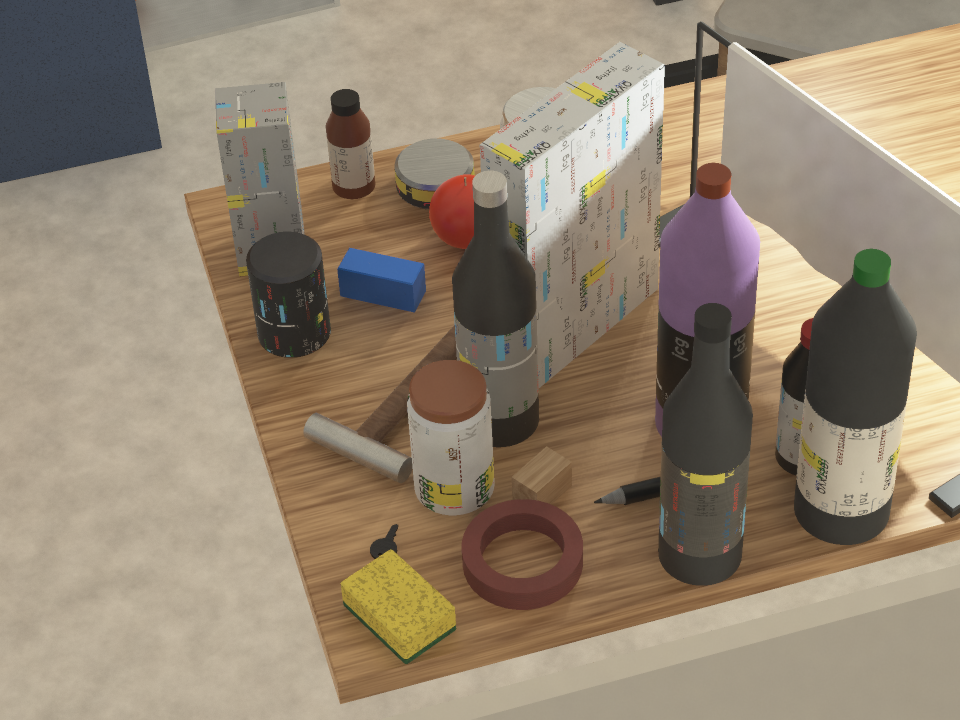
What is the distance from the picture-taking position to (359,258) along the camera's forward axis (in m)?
2.203

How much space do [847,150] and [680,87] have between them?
0.482 metres

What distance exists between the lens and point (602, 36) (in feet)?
13.293

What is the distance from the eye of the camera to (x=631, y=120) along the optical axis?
6.598 feet

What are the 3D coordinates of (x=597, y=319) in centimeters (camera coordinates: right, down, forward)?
(11.6, -4.0, 214.5)

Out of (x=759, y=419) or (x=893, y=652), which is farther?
(x=759, y=419)

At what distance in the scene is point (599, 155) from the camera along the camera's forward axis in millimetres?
1997

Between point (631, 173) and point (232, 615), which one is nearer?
point (631, 173)

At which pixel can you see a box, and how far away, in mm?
(257, 164), 2147 mm

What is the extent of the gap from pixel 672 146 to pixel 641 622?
0.636m

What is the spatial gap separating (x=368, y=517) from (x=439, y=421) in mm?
148

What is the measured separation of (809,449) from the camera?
1913 mm

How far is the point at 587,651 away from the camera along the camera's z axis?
3.054m

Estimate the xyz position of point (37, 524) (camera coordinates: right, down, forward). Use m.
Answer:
(-0.665, 0.247, 3.258)

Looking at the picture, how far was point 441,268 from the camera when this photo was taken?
2248mm

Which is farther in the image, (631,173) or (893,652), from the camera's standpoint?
(631,173)

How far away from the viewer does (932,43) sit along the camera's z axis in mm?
2483

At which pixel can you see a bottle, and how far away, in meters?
(705,460), 1.823 meters

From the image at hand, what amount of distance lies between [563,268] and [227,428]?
1431 millimetres
